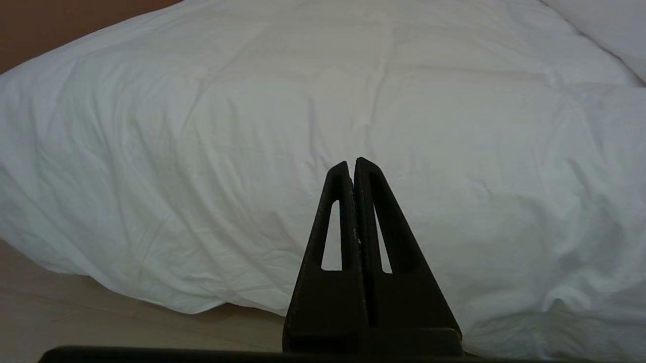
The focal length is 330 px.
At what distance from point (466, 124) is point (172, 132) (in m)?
0.454

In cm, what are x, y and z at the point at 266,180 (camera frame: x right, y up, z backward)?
(-8.8, 0.9, -49.2)

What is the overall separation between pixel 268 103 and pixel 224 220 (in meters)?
0.199

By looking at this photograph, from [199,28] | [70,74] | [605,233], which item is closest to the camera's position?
[605,233]

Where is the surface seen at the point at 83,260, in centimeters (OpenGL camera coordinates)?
(-46.9, -14.5, -63.0)

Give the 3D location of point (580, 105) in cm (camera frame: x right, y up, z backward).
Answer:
(38.4, 12.2, -49.1)

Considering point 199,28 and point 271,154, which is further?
point 199,28

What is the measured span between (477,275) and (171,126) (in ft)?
1.694

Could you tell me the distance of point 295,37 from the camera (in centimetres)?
74.3

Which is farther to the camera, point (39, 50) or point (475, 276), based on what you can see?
point (39, 50)

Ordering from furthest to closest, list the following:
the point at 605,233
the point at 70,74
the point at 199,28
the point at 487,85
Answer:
the point at 199,28
the point at 70,74
the point at 487,85
the point at 605,233

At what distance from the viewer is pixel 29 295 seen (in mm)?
912

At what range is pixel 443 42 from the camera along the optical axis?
713 millimetres

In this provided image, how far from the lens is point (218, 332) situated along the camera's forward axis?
2.734ft

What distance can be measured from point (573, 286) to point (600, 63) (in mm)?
457

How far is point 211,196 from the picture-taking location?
520 millimetres

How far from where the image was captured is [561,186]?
42.3cm

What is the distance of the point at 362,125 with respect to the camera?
1.624 ft

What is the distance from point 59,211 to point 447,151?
26.40 inches

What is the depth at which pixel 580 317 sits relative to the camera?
0.445m

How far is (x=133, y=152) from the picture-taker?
1.785ft

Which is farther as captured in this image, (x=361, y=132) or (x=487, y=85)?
(x=487, y=85)

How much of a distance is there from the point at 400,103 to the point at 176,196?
394 millimetres
